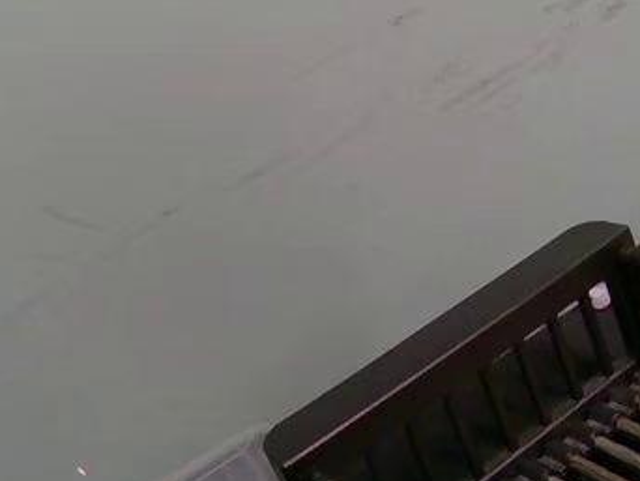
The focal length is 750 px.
Say the depth of the point at [25, 17]. I need it in m.
=> 0.369 metres
Which is further into the scene, the point at [541, 429] or the point at [470, 135]?
=> The point at [470, 135]
Along the viewing direction, how far away is the point at [384, 223]? I need it in m.
=> 0.505 metres
What's the range from the camera to the point at [264, 251]? I need it in m.
=> 0.476 metres
